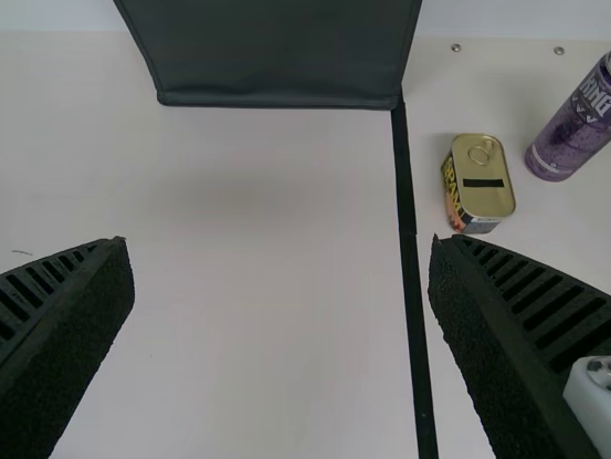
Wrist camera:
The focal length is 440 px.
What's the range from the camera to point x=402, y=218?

~0.476 m.

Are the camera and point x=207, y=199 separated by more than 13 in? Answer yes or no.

Yes.

